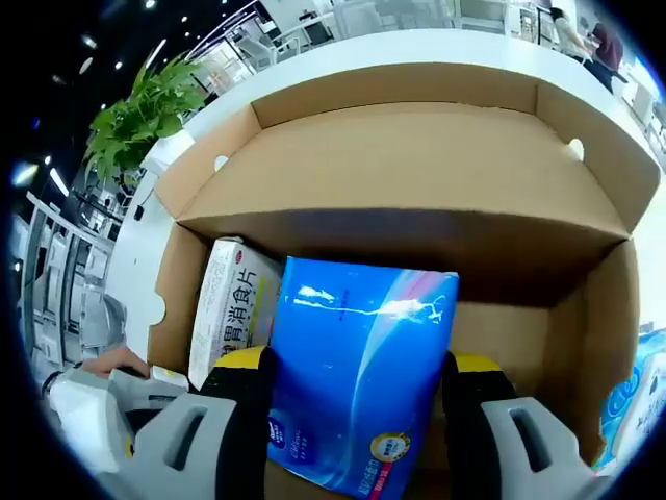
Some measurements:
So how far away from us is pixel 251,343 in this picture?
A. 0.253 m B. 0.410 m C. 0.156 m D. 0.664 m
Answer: C
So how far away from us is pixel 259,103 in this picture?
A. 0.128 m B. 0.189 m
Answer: B
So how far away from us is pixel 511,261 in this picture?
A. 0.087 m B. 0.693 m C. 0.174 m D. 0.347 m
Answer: A
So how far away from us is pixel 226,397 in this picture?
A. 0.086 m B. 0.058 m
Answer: B
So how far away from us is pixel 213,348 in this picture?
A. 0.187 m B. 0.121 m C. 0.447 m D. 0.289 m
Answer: B
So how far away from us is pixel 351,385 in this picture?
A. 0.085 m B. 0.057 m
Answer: A
